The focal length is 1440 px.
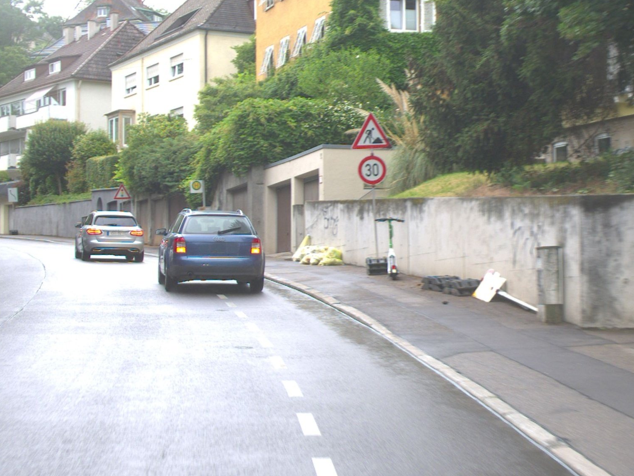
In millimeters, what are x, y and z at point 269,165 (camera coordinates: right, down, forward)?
(-1543, -2371, 47383)

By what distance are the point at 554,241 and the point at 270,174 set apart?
28864 mm

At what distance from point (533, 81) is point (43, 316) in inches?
373

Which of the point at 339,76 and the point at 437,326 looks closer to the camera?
the point at 437,326

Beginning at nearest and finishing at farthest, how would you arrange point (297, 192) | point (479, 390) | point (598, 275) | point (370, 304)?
point (479, 390) < point (598, 275) < point (370, 304) < point (297, 192)

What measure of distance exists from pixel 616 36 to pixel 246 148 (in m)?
25.2

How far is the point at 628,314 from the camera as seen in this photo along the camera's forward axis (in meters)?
17.1

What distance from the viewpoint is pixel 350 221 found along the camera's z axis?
35271 millimetres

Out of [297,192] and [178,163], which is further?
[178,163]

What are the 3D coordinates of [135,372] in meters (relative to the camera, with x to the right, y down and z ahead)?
(-1.68, 1.24, 13.40)

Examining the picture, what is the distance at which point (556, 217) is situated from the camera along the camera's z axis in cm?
1899

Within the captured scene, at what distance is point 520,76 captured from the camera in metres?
23.5

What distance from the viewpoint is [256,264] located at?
2442cm

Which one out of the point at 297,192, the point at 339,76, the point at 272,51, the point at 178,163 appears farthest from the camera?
the point at 272,51

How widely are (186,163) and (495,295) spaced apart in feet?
120

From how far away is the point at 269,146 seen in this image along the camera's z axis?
47.0 m

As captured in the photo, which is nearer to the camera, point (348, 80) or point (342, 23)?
point (348, 80)

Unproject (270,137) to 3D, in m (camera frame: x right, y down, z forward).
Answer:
(-1.50, -3.23, 46.82)

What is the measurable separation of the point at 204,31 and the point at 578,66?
57932 millimetres

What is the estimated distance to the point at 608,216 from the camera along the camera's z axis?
1714 centimetres

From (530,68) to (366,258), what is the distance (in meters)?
10.2

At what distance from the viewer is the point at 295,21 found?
207 feet

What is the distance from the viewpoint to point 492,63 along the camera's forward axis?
2405 centimetres
